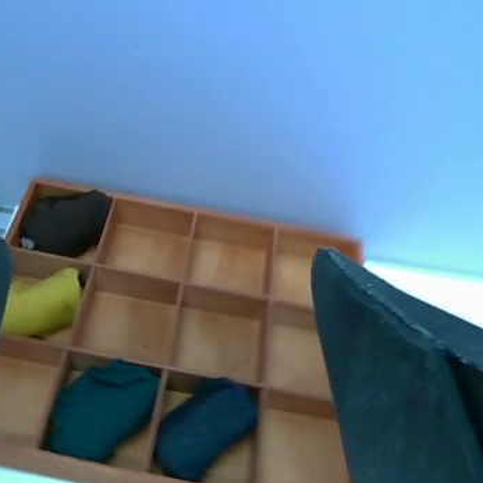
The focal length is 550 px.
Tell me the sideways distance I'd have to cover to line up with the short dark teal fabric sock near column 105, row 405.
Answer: Left by 0.056 m.
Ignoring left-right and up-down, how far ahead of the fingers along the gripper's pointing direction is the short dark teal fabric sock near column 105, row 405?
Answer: ~0.062 m.
